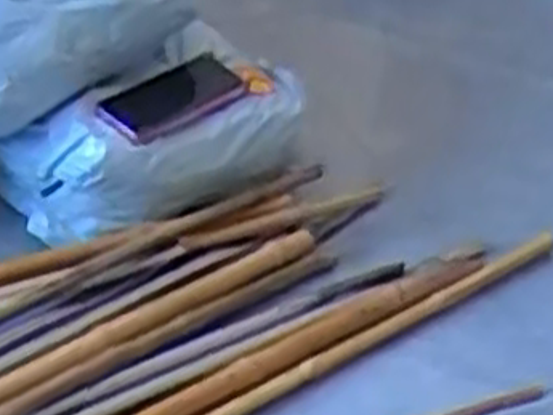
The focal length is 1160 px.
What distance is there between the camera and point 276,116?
1328 mm

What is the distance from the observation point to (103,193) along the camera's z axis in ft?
4.02

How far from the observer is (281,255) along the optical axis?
1178 mm

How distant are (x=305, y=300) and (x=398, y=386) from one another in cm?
12.9

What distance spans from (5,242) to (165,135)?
0.21 metres

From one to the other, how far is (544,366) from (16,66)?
62.3 cm

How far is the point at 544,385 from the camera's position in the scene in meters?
1.11

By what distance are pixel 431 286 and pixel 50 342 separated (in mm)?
381

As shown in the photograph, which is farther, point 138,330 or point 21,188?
point 21,188

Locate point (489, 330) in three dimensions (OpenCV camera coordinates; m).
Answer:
(0.213, 0.124, 1.162)

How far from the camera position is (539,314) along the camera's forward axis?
1169 millimetres

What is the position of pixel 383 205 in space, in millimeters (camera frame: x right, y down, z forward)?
(115, -1, 1252)

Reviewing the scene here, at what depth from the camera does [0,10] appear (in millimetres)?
1218

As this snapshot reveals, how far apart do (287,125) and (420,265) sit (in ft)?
0.80

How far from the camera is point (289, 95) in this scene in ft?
4.27

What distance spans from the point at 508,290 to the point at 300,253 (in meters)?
0.21

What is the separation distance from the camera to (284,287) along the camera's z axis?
1.16 meters

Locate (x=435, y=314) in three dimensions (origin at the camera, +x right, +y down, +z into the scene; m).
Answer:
(0.158, 0.107, 1.160)

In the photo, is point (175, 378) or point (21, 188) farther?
point (21, 188)

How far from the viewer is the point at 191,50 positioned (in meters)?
1.36

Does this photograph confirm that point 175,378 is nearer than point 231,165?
Yes
